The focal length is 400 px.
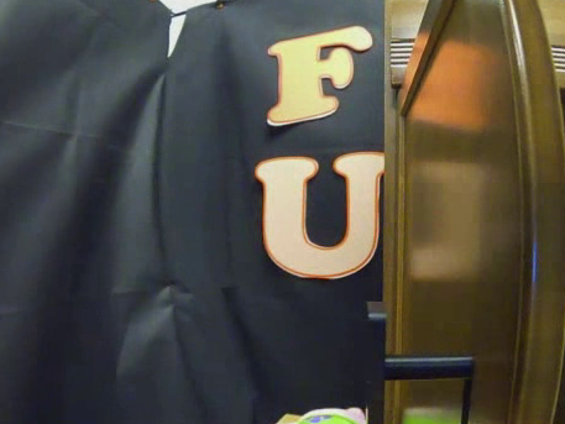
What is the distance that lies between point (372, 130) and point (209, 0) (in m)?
0.990

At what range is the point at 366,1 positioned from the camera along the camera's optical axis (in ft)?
3.735

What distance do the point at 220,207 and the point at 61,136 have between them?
54.1 centimetres

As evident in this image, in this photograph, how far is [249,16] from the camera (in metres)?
1.299

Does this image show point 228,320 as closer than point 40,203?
No

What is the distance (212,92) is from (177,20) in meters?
0.509

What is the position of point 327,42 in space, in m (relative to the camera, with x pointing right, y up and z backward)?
(0.112, 0.617, -1.157)

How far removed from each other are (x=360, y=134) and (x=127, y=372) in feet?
3.220

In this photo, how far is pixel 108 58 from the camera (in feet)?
3.563

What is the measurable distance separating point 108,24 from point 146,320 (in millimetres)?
1066

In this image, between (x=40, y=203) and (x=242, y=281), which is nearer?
(x=40, y=203)

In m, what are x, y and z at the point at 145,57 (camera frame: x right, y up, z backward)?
(-0.508, 0.619, -1.247)

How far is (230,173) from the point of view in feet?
3.949

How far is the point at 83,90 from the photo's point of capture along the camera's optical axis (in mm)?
988

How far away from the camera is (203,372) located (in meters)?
1.091

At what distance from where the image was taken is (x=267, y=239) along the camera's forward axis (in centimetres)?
114.6

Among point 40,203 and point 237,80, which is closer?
point 40,203

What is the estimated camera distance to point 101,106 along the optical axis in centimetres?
105.3

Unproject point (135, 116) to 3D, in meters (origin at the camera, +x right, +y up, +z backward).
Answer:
(-0.482, 0.350, -1.182)

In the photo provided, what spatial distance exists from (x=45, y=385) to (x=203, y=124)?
0.957 m

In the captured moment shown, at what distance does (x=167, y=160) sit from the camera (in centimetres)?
124.2
